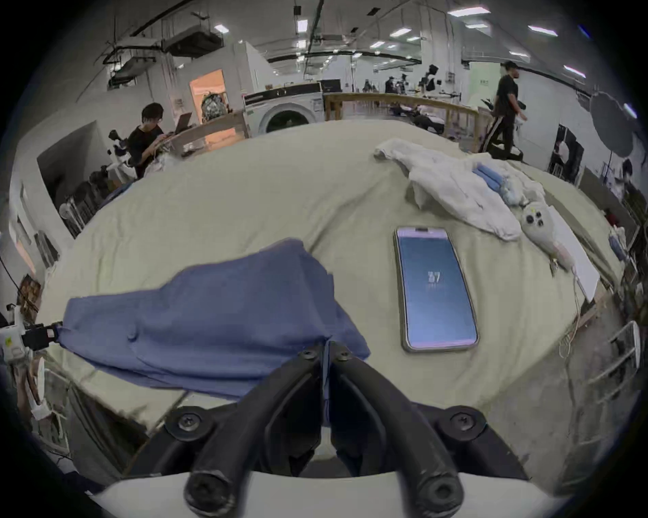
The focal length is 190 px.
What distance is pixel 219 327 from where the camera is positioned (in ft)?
0.59

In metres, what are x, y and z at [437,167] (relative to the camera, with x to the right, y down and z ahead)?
(0.204, -0.164, 0.284)

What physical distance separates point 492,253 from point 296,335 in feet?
0.84

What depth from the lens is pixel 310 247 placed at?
236 mm

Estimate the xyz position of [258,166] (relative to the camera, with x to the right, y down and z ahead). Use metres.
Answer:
(-0.173, -0.244, 0.457)

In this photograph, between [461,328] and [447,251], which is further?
[447,251]

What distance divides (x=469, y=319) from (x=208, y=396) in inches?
10.92

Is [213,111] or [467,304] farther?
[213,111]

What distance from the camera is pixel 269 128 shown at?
1.28 m

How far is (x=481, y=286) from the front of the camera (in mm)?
162

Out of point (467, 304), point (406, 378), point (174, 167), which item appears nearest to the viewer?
point (406, 378)

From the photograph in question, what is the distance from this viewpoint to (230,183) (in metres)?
0.41

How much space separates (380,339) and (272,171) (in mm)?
420

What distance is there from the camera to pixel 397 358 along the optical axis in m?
0.14

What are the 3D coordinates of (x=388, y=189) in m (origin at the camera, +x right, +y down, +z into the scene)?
(0.110, -0.117, 0.303)

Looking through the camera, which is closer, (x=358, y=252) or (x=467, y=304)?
(x=467, y=304)

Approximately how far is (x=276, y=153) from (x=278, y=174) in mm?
189

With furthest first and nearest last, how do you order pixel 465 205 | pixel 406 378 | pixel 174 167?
pixel 174 167 → pixel 465 205 → pixel 406 378

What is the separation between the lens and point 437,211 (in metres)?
0.26

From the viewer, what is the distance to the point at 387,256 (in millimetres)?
214

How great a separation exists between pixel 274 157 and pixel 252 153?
0.15m

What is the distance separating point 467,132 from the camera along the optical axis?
290.2 cm

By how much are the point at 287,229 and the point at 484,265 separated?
26.1 centimetres
